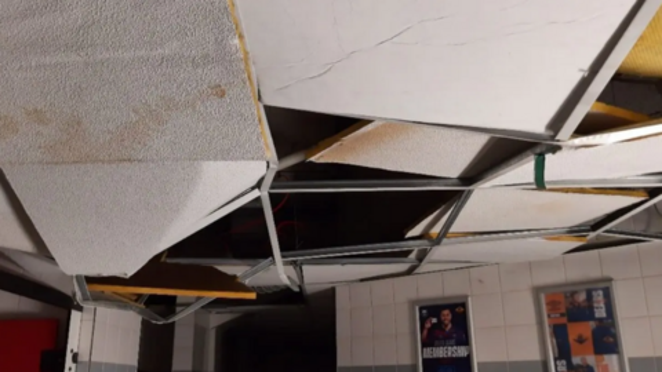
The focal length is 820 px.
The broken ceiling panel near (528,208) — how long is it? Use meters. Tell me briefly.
Measured along its longest side, the broken ceiling panel near (528,208) is about 1.120 meters.
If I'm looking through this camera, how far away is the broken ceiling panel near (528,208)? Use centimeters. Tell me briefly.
The range from the camera to the broken ceiling panel near (528,208) is 380.3 centimeters.
